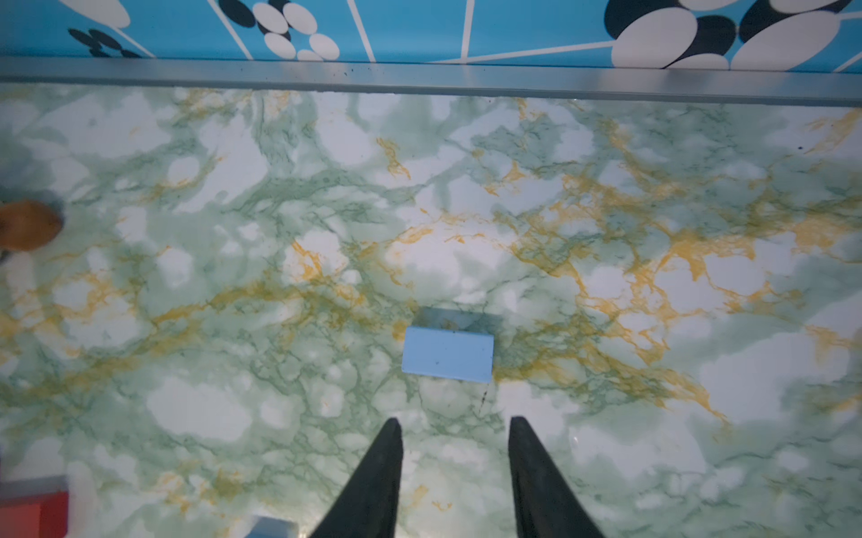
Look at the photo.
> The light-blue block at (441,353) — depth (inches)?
Close to 8.0 in.
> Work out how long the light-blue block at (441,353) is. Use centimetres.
Roughly 5.9 cm.
